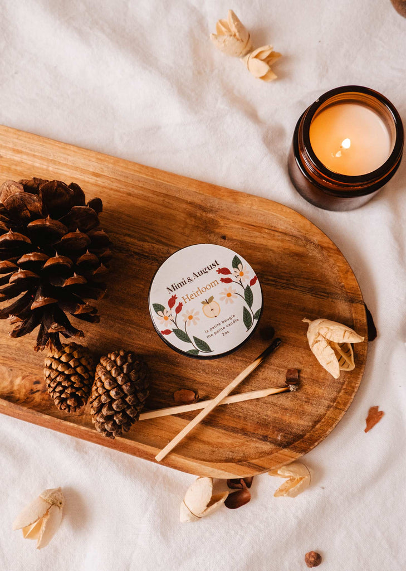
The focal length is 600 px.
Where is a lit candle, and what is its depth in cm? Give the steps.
Position in the image: (350, 139)
Edge pixels: (310, 124), (390, 153)
Apparent size = sqrt((390 - 310)^2 + (153 - 124)^2) = 85 px
Actual size ≈ 4.8 cm
Distance from the camera = focal length * actual size / apparent size = 600 * 4.8 / 85 = 33.9 cm
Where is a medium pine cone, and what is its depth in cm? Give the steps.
Position in the image: (118, 393)
Edge pixels: (107, 437), (128, 352)
Apparent size = sqrt((128 - 107)^2 + (437 - 352)^2) = 88 px
Actual size ≈ 4.6 cm
Distance from the camera = focal length * actual size / apparent size = 600 * 4.6 / 88 = 31.4 cm
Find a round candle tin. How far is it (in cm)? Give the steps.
Position in the image: (205, 301)
Edge pixels: (195, 358), (214, 243)
Apparent size = sqrt((214 - 195)^2 + (358 - 243)^2) = 117 px
Actual size ≈ 6.2 cm
Distance from the camera = focal length * actual size / apparent size = 600 * 6.2 / 117 = 31.8 cm
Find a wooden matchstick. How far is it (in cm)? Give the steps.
Position in the image: (223, 402)
Edge pixels: (139, 417), (295, 386)
Apparent size = sqrt((295 - 139)^2 + (417 - 386)^2) = 159 px
Actual size ≈ 8.8 cm
Distance from the camera = focal length * actual size / apparent size = 600 * 8.8 / 159 = 33.2 cm
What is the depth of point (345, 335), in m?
0.318
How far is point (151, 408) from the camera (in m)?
0.336
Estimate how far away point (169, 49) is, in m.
0.372
